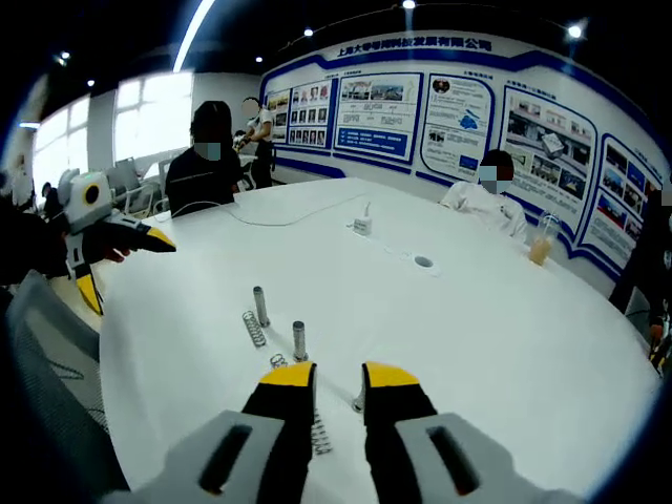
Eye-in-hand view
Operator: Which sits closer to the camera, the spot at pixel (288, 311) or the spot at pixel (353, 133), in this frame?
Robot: The spot at pixel (288, 311) is closer to the camera.
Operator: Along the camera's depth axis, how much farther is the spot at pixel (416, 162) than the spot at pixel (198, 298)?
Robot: The spot at pixel (416, 162) sits 175.1cm further back.
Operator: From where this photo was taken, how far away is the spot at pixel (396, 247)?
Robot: 48.9cm or so.
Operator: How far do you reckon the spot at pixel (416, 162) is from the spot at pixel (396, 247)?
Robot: ~194.3cm
